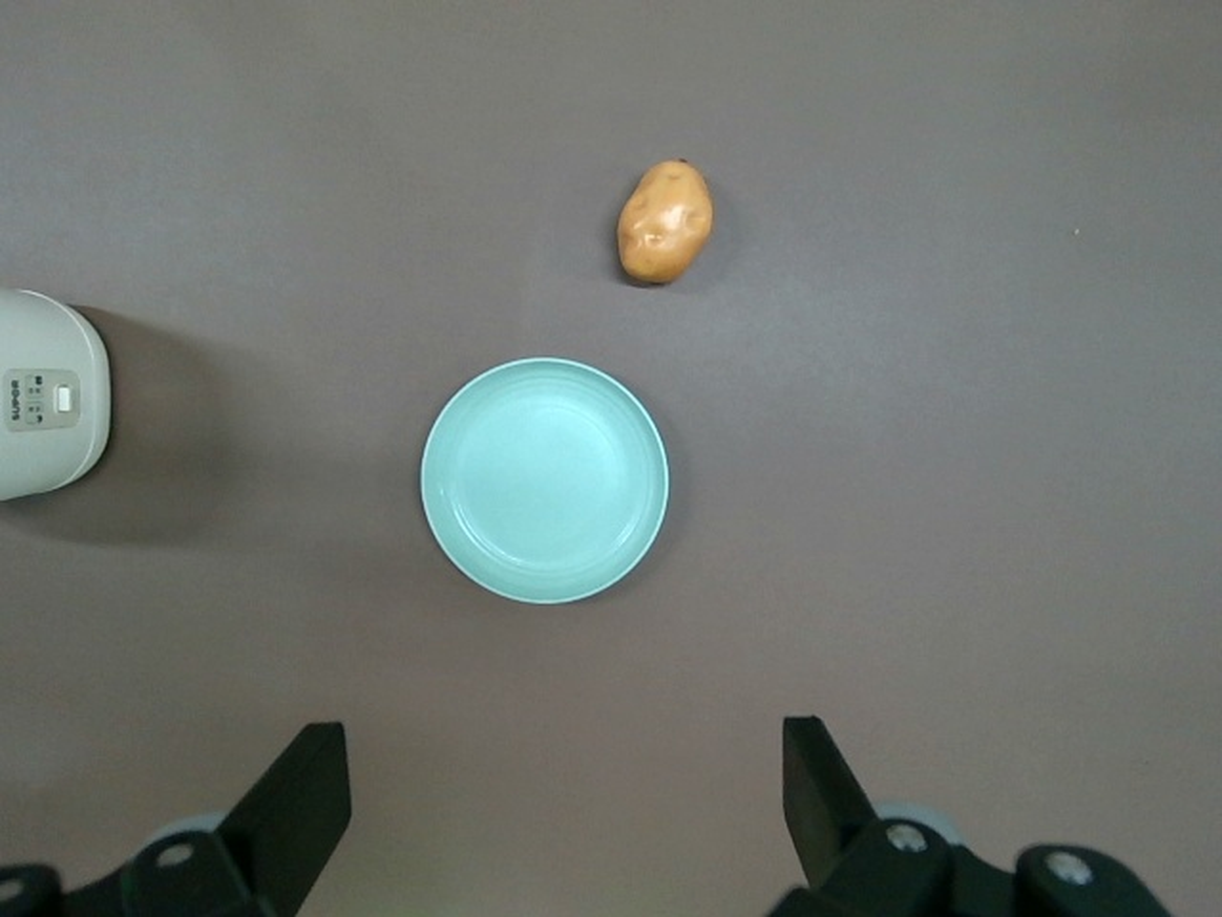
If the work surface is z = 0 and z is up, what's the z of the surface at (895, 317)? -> around 0 millimetres
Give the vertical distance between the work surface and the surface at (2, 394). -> around 124 millimetres
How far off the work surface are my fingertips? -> around 459 millimetres
